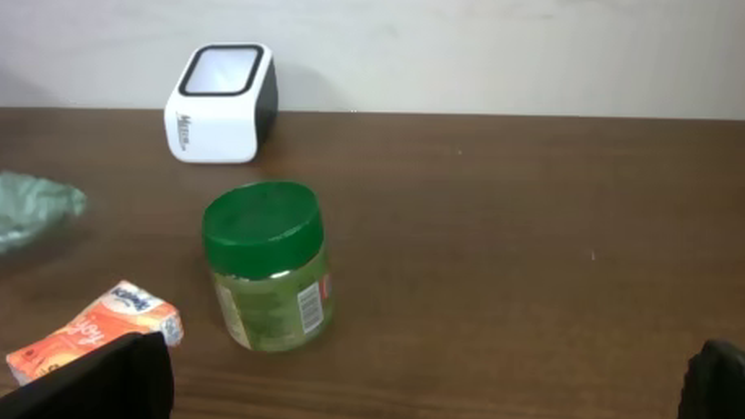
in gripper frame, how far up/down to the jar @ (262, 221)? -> The gripper should go 7.3 centimetres down.
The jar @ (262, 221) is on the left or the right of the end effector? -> I'd say left.
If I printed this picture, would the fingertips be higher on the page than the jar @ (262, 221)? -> No.
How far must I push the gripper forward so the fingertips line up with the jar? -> Approx. 18.0 centimetres.
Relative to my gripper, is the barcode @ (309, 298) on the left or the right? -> left
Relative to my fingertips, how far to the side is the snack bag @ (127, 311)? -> 17.1 centimetres to the left, approximately.
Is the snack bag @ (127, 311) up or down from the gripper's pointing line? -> Move down.
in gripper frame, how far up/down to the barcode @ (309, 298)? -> You'd move 12.0 centimetres down.
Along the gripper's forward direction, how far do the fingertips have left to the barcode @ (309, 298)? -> Estimated 17.4 centimetres.
